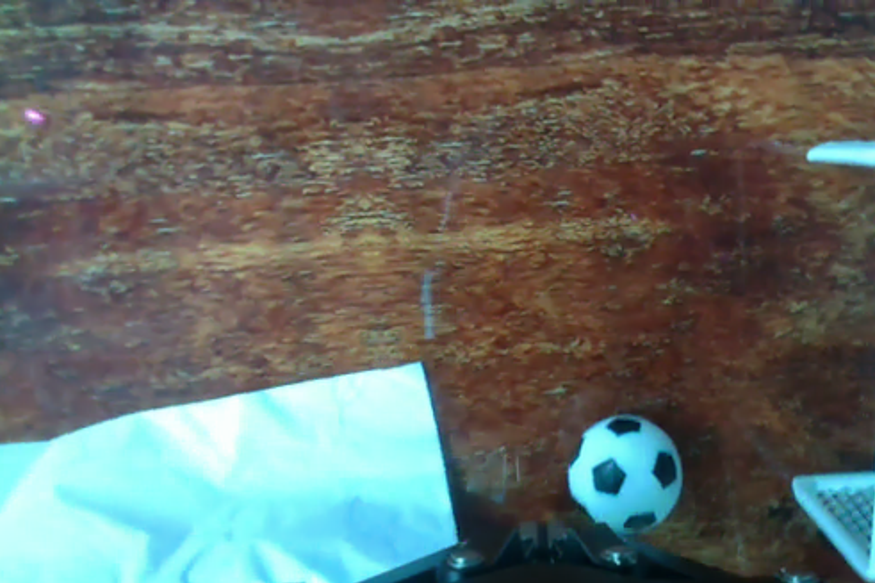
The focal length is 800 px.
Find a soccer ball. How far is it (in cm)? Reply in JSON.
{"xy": [626, 471], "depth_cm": 24.0}
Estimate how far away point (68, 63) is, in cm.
23.4
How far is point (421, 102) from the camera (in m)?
0.24
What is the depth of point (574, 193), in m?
0.25
